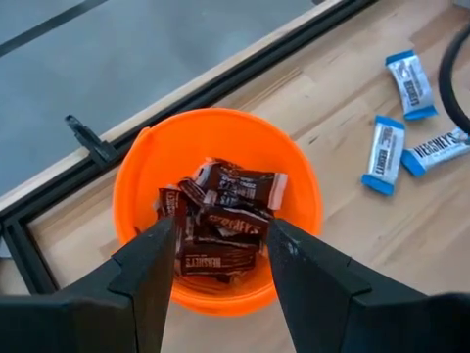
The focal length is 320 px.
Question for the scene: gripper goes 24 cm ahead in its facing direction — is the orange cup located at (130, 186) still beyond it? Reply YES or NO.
NO
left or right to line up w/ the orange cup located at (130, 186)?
Left
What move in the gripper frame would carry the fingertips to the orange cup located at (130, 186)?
Left: 6.2 cm, then down: 3.6 cm, then forward: 13.6 cm
